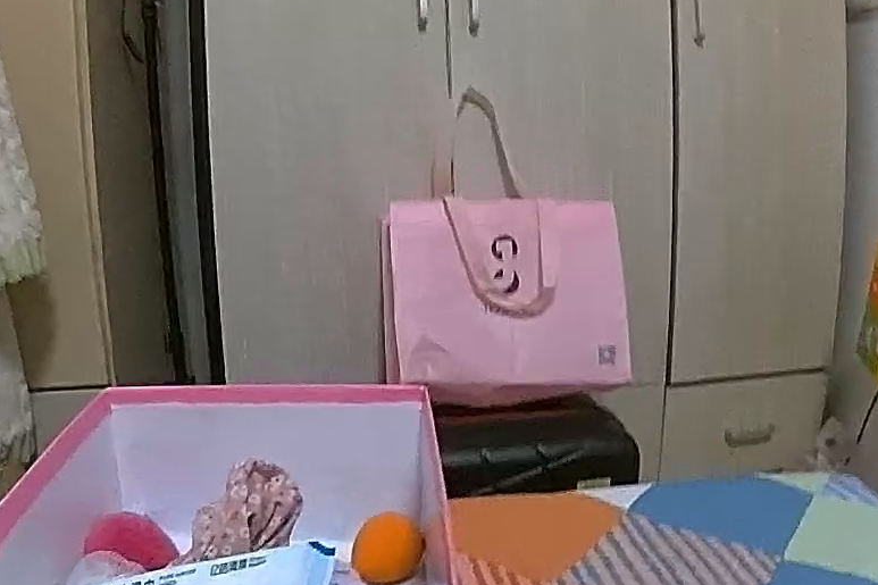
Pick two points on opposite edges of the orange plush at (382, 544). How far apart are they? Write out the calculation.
True size: about 4.1 cm
Edge pixels: (363, 525), (412, 574)
Apparent size = sqrt((412 - 363)^2 + (574 - 525)^2) = 69 px
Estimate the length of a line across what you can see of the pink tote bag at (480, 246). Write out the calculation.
True size: about 32.1 cm
Edge pixels: (383, 254), (617, 235)
Apparent size = sqrt((617 - 383)^2 + (254 - 235)^2) = 235 px
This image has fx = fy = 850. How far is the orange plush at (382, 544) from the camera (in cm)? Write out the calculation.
Depth = focal length * true size / apparent size = 850 * 4.1 / 69 = 50.5 cm
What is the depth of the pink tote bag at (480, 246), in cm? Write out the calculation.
Depth = focal length * true size / apparent size = 850 * 32.1 / 235 = 116.1 cm
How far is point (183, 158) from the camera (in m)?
1.334
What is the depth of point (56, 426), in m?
1.298
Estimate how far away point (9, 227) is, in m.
1.027
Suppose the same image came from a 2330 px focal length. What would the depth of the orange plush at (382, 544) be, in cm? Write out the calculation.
Depth = focal length * true size / apparent size = 2330 * 4.1 / 69 = 138.4 cm
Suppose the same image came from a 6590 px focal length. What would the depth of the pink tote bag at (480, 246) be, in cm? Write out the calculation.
Depth = focal length * true size / apparent size = 6590 * 32.1 / 235 = 900.2 cm
